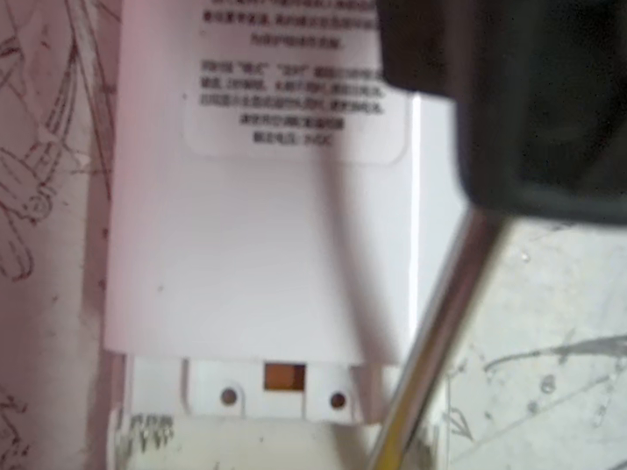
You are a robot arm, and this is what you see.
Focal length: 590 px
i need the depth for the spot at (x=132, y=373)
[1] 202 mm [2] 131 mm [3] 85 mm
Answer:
3
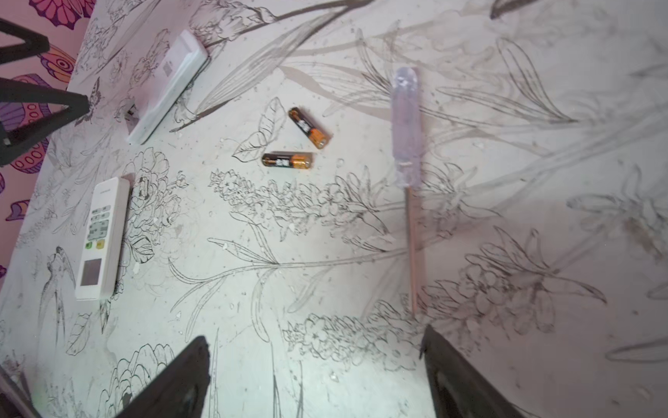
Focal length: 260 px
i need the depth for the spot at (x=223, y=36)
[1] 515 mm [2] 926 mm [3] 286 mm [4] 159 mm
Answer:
3
